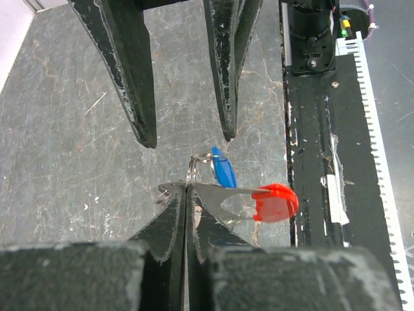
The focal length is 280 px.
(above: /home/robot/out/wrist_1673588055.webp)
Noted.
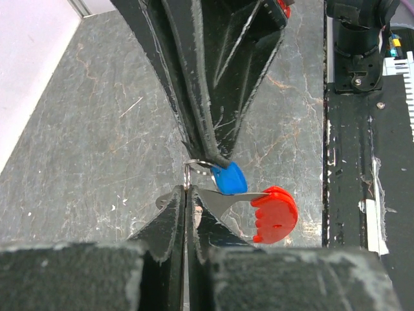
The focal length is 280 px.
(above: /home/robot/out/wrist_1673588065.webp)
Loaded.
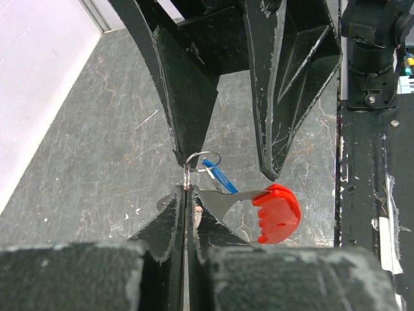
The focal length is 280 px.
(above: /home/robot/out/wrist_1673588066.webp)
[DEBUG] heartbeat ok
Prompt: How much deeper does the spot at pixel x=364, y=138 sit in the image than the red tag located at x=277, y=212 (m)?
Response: It's 0.290 metres farther away.

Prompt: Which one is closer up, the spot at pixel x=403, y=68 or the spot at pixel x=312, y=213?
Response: Closer: the spot at pixel x=312, y=213

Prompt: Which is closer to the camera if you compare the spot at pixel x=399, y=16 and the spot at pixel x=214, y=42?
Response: The spot at pixel x=214, y=42, by the look of it.

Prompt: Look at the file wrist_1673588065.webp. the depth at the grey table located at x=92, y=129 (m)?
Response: Approximately 0.615 metres.

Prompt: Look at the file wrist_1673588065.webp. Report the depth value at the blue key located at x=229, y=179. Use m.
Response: Looks like 0.156 metres.

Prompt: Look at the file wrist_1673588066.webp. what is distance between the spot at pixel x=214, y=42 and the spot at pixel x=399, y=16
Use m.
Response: Best guess: 0.371 metres.

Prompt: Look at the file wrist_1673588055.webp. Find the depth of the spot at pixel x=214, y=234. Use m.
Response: I'd estimate 0.084 metres.

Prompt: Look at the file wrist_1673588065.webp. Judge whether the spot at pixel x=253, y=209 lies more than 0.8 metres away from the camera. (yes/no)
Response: no

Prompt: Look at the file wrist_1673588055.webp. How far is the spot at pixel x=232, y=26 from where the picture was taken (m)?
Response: About 0.101 metres from the camera.

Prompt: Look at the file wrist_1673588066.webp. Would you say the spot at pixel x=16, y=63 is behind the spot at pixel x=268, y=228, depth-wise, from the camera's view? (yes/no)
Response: yes

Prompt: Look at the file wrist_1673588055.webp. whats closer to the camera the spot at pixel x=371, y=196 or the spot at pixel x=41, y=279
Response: The spot at pixel x=41, y=279.

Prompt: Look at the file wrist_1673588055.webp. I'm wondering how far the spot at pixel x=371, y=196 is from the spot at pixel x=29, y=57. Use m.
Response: Roughly 0.845 metres.

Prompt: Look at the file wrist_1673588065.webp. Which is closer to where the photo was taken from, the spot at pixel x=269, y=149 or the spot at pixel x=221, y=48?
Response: Should be the spot at pixel x=221, y=48.

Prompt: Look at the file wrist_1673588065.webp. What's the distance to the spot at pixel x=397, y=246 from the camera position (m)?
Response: Looks like 0.361 metres.

